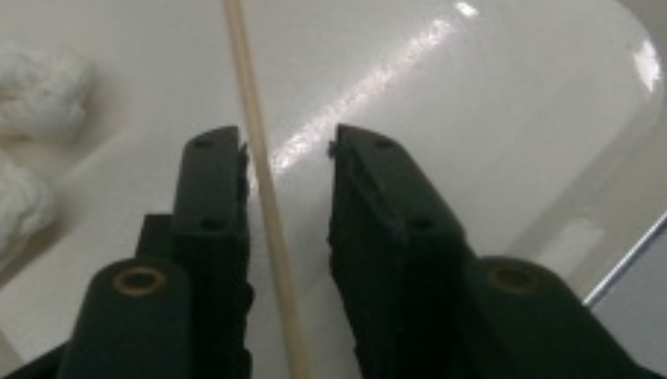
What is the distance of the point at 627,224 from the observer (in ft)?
0.393

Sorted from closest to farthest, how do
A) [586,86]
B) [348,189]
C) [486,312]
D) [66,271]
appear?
[486,312] < [348,189] < [66,271] < [586,86]

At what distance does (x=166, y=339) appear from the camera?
0.059 metres

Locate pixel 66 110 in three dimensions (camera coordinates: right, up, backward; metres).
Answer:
(-0.048, 0.014, -0.107)

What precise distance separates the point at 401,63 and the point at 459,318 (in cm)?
7.1

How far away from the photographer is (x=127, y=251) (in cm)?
11.5

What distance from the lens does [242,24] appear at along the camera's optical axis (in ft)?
0.429

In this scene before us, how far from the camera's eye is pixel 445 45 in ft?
0.442

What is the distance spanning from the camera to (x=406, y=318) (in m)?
0.075

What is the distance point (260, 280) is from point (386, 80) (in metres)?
0.047

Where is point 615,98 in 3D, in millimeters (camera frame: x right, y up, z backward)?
(54, 18, -135)

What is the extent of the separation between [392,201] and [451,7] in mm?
73

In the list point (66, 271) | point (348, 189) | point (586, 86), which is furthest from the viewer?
point (586, 86)

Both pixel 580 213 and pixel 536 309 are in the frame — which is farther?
pixel 580 213

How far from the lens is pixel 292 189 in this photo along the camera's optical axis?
0.122 m

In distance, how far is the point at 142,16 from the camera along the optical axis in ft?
0.421

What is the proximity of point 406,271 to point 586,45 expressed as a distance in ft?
0.283

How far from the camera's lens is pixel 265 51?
0.425 ft

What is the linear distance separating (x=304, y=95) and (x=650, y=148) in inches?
2.58

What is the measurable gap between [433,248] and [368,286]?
0.013m

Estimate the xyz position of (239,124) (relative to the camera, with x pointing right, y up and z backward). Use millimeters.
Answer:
(-19, 13, -125)

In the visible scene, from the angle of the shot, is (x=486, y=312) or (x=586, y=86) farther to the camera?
(x=586, y=86)

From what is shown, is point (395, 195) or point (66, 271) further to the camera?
point (66, 271)
